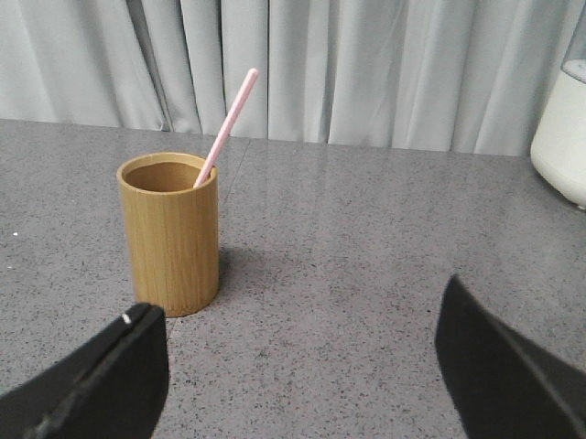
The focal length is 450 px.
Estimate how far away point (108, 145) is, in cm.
74.8
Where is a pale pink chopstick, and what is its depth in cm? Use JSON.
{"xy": [253, 73], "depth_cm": 38.4}
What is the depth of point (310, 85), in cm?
77.3
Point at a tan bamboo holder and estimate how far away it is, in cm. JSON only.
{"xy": [169, 215], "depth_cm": 36.4}
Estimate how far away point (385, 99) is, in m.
0.77
